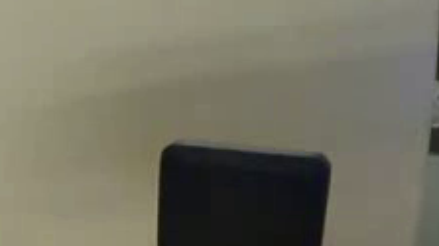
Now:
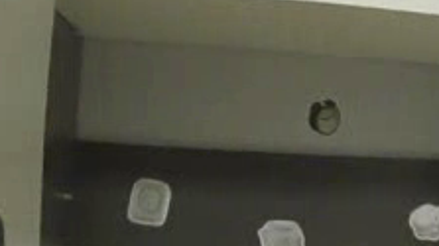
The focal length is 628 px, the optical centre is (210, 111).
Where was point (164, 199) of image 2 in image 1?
hidden
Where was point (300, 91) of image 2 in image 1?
out of view
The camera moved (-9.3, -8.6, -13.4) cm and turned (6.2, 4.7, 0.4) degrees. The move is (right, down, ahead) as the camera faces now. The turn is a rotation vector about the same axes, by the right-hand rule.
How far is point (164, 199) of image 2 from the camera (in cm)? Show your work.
Match in image 1: hidden, so can't triangulate
Depth by eye ≈ 61.1 cm
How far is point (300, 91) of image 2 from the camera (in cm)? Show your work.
Match in image 1: out of view, so can't triangulate
Depth by eye ≈ 61.9 cm
